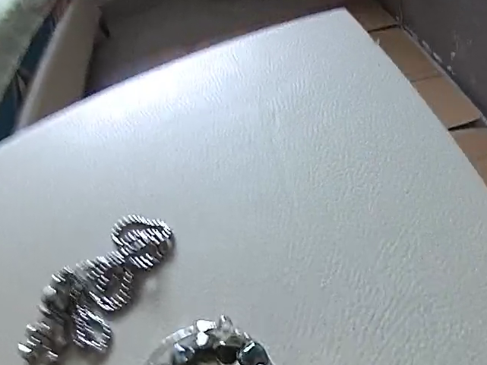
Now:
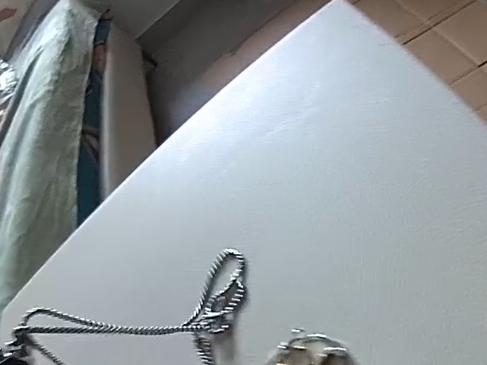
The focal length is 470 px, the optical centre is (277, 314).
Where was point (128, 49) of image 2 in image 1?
[89, 10]
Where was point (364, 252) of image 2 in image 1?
[304, 264]
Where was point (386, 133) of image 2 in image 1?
[359, 149]
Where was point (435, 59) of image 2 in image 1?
hidden
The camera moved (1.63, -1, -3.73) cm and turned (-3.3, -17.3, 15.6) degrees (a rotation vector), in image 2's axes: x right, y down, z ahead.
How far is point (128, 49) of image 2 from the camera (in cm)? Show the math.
Same point in image 1: (89, 10)
Lens distortion: too large to triangulate
Estimated depth: about 131.8 cm
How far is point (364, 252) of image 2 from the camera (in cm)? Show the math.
Same point in image 1: (304, 264)
Lens distortion: small
Without the rotation = (304, 264) rotated by (3.3, 17.3, -15.6) degrees = (433, 207)
Parallax in x = 433 - 364 = 69 px
Pixels from centre = 433 - 277 = 156 px
Depth = (focal length * move right - pixels from centre * move ahead) / parallax = (470 * 1.63 - 156 * (-3.73)) / 69 = (766.1 - (-581.88)) / 69 = 1347.98 / 69 = 19.5 cm
